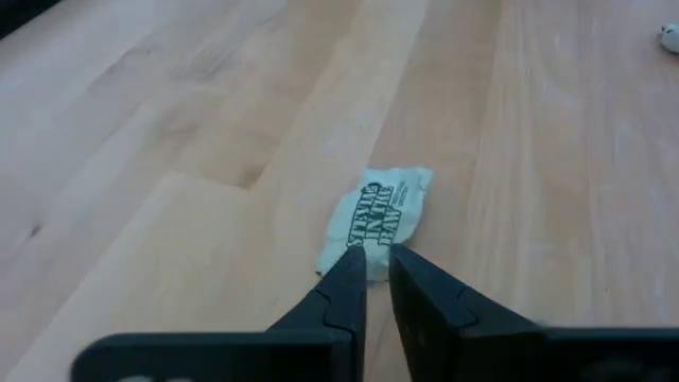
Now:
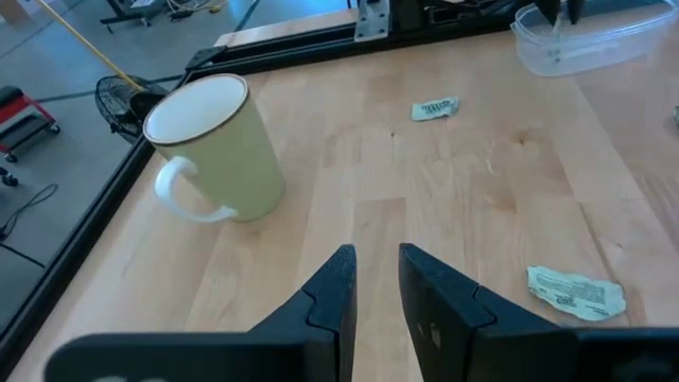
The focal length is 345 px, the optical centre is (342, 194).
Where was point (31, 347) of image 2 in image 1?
[33, 24]
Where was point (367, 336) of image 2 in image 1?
[433, 64]
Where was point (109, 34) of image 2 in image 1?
out of view
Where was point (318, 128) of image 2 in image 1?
out of view
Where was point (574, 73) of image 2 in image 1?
out of view
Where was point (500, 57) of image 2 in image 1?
out of view
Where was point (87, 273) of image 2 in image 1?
out of view
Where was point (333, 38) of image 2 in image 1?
out of view
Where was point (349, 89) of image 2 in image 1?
out of view
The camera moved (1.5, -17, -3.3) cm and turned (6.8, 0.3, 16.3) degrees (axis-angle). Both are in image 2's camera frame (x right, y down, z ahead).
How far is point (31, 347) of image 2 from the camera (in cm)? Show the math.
In image 1: (33, 24)
Lens distortion: small
Corrected for the turn = (33, 24) rotated by (-6.8, -0.3, -16.3) degrees = (12, 160)
Parallax in y = 160 − 347 = -187 px
Pixels from centre = 160 − 194 = -34 px
Depth = (focal length × move down − pixels from centre × move ahead) ÷ parallax = (345 × (-17) − (-34) × (-3.3)) ÷ (-187) = (-5865 − 112.2) ÷ (-187) = -5977.2 ÷ (-187) = 32.0 cm
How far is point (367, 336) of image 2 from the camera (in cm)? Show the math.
In image 1: (433, 64)
Lens distortion: small
Corrected for the turn = (433, 64) rotated by (-6.8, -0.3, -16.3) degrees = (395, 90)
Parallax in y = 90 − 336 = -246 px
Pixels from centre = 90 − 194 = -104 px
Depth = (focal length × move down − pixels from centre × move ahead) ÷ parallax = (345 × (-17) − (-104) × (-3.3)) ÷ (-246) = (-5865 − 343.2) ÷ (-246) = -6208.2 ÷ (-246) = 25.2 cm
